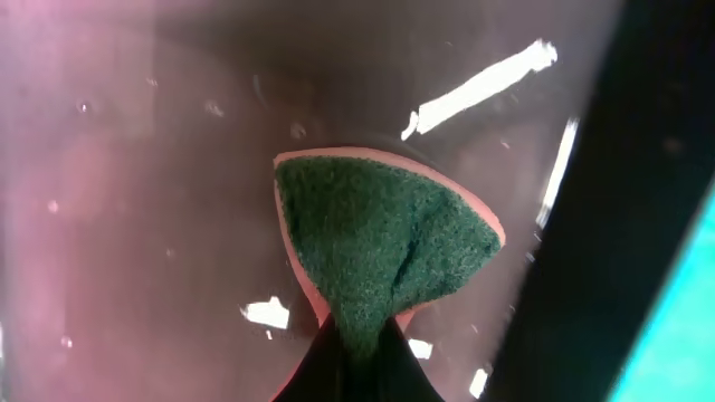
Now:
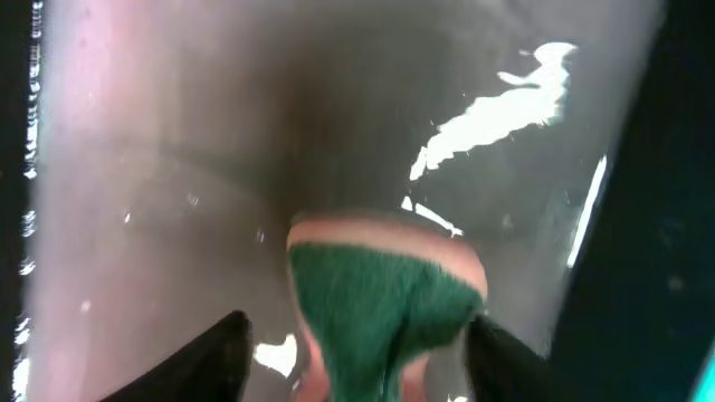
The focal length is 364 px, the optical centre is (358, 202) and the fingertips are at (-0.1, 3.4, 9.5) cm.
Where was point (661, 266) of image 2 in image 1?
[658, 131]
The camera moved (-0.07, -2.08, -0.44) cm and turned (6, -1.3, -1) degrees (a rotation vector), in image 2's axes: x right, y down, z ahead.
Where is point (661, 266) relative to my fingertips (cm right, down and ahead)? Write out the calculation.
Same point in image 1: (658, 131)
Lens distortion: small
With the camera's turn undone = (658, 131) rotated by (-6, 1.3, 1) degrees = (669, 174)
Disparity in y = 174 − 266 = -92 px
Pixels from centre = 174 − 202 = -28 px
Depth = (focal length × move down − pixels from centre × move ahead) / disparity = (364 × (-2.08) − (-28) × (-0.44)) / (-92) = (-757.12 − 12.32) / (-92) = -769.44 / (-92) = 8.4 cm
Right of the camera = (x − centre x) × depth / focal length = (661 − 358) × 8.4 / 364 = 7.0 cm
Down from the camera = (y − centre y) × depth / focal length = (266 − 202) × 8.4 / 364 = 1.5 cm
From the fingertips = (right, down, depth) − fingertips = (7.0, 1.5, 8.4) − (-0.1, 3.4, 9.5) = (7.1, -1.9, -1.1) cm
Is that point where the fingertips would close? no
